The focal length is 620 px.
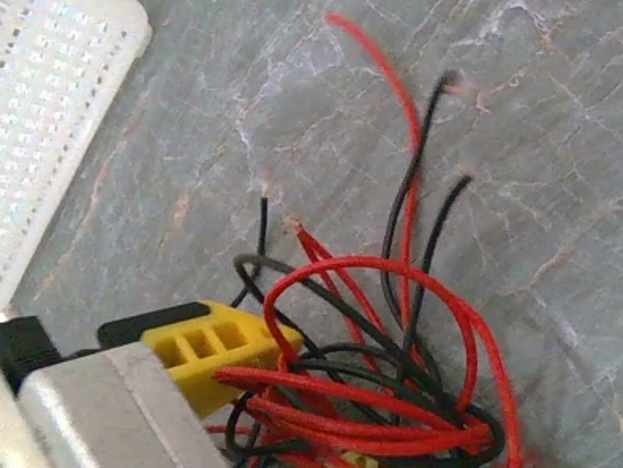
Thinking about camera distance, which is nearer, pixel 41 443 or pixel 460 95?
pixel 41 443

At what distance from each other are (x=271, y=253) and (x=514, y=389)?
0.455ft

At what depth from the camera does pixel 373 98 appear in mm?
266

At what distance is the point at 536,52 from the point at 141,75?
11.44 inches

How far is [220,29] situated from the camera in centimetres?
37.1

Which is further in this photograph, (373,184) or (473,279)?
(373,184)

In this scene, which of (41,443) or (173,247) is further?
(173,247)

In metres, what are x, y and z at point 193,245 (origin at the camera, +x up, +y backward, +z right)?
(-0.007, -0.340, -0.062)

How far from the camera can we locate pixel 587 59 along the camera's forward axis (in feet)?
0.650

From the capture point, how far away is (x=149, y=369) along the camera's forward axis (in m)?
0.132

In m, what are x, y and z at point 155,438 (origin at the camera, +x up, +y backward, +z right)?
(-0.040, -0.121, -0.030)

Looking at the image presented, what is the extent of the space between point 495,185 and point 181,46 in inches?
10.03

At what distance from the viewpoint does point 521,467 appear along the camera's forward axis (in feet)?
0.579

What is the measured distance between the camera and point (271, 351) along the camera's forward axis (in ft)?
0.677

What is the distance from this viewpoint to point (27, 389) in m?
0.121

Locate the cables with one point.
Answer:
(410,426)

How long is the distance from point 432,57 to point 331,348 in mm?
121

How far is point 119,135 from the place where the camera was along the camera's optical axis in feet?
1.427
